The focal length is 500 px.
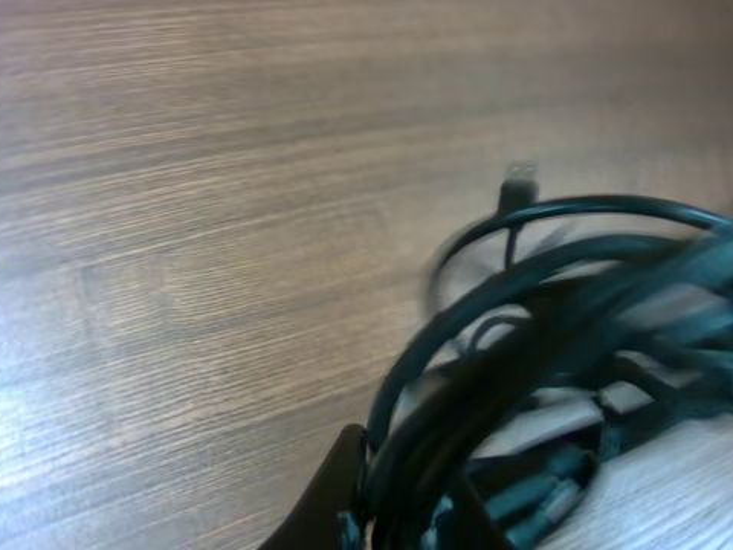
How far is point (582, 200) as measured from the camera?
353mm

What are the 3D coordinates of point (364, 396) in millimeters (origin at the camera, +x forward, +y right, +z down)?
(287, -1, 70)

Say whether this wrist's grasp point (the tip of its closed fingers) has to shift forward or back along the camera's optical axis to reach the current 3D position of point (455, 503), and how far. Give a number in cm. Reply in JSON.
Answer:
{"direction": "back", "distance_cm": 3.1}

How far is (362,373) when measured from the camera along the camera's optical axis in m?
0.290

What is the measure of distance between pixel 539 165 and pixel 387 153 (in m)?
0.115

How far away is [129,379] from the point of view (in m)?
0.260

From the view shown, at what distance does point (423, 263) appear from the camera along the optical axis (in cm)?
31.3

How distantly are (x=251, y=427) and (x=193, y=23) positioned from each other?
24.2 cm

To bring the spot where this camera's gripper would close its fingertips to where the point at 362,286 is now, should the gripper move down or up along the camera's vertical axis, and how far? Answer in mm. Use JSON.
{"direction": "up", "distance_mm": 27}

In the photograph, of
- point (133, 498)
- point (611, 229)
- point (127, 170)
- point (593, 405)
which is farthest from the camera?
point (611, 229)

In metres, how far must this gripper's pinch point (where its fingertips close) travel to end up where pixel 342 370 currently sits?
0.194

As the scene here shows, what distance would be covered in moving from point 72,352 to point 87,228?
65 millimetres

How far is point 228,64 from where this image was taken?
308 millimetres

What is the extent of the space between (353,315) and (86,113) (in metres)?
0.186

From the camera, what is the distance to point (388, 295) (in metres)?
0.303

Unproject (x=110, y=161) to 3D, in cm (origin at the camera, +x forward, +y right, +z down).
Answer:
(27.9, -14.0, -6.3)

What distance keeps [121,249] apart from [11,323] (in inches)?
2.40

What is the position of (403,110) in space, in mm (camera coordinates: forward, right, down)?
(332, 25, -110)

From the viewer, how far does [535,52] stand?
371mm

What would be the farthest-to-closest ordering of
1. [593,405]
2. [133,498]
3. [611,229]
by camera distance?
1. [611,229]
2. [593,405]
3. [133,498]

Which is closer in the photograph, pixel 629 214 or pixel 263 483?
pixel 263 483

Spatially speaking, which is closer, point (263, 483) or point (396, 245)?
point (263, 483)

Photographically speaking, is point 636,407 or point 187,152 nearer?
point 187,152

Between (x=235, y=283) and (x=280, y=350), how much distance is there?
4.5cm

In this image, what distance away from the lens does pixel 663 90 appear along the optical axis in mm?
399

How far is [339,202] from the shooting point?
0.307 meters

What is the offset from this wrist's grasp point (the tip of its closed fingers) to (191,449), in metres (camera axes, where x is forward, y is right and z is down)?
(0.165, -0.094, 0.056)
